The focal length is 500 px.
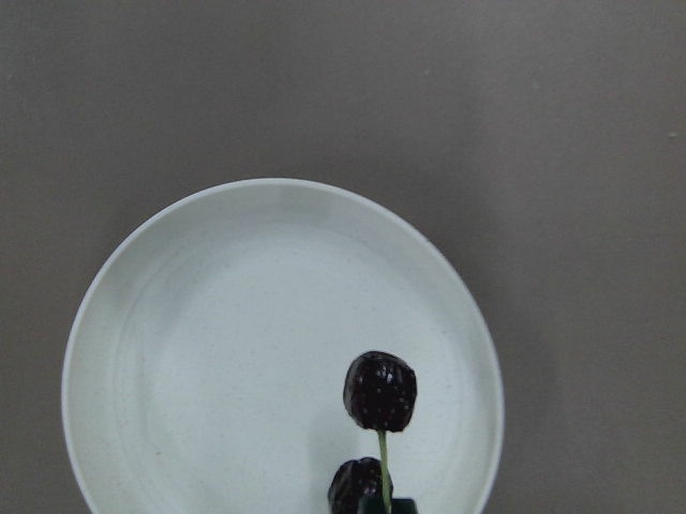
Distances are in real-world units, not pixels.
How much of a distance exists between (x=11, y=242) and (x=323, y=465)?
0.674 ft

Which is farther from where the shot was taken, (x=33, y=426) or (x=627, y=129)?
(x=33, y=426)

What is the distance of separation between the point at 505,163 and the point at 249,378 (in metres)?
0.167

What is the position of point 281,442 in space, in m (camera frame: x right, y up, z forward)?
(-0.032, -0.094, 0.248)

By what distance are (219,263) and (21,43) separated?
16.9 cm

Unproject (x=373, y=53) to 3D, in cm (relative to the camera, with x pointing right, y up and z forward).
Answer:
(1.5, 10.3, 25.2)

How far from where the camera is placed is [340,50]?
0.254 meters

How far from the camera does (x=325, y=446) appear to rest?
0.804 ft

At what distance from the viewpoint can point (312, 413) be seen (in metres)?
0.247

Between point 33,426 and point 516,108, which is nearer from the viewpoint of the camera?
point 516,108

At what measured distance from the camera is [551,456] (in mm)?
236

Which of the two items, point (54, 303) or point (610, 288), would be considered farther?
point (54, 303)

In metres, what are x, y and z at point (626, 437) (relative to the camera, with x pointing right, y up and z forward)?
(0.133, -0.086, 0.233)

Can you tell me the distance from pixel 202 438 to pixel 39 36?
235 millimetres

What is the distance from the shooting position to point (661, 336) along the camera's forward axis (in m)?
0.232

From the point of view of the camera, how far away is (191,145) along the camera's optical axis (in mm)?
260

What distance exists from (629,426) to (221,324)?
0.203 m

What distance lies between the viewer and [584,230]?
23.8cm

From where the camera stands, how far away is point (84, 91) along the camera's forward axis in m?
0.268

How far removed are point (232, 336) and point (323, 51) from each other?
153 millimetres

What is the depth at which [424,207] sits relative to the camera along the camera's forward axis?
0.247 metres
